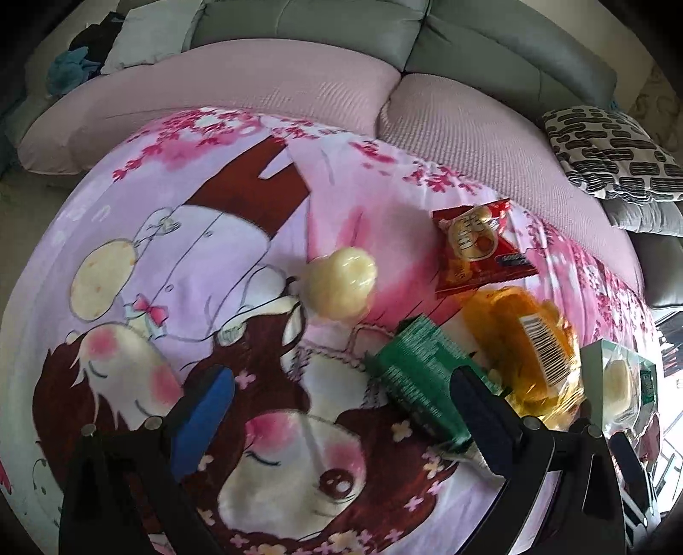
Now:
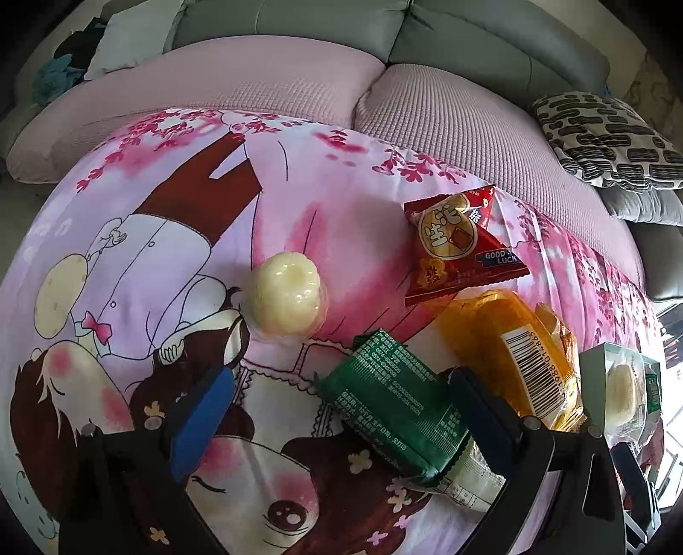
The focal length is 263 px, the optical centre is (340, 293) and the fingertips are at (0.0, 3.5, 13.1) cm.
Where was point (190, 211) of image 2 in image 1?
[245, 207]
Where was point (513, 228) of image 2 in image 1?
[522, 236]
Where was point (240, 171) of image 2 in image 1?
[286, 173]
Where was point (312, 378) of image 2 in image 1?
[362, 356]
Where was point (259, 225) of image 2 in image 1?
[311, 223]
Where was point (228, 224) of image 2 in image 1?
[283, 221]
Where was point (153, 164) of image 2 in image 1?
[197, 160]
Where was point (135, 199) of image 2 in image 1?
[183, 191]
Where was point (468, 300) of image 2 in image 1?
[490, 293]
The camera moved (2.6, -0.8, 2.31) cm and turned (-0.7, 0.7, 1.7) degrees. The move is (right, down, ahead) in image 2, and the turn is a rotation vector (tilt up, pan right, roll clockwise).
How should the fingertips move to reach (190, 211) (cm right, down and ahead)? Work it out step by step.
In image 1: (245, 207)
Lens distortion: too large to triangulate
Estimated depth ≈ 14.3 cm
Right of the camera ≈ -9.6 cm
Down from the camera ≈ -5.3 cm
From the fingertips = (right, down, depth) − fingertips = (-9.6, -5.3, 14.3) − (0.0, 3.5, 13.1) = (-9.6, -8.8, 1.2) cm
Is that point where the fingertips would close? no
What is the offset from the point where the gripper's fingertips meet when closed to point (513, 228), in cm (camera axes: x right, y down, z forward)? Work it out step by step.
In image 1: (522, 236)
Lens distortion: too large to triangulate
Estimated depth ≈ 20.4 cm
Right of the camera ≈ 16.4 cm
Down from the camera ≈ -6.2 cm
From the fingertips = (right, down, depth) − fingertips = (16.4, -6.2, 20.4) − (0.0, 3.5, 13.1) = (16.4, -9.7, 7.3) cm
Is that point where the fingertips would close? no
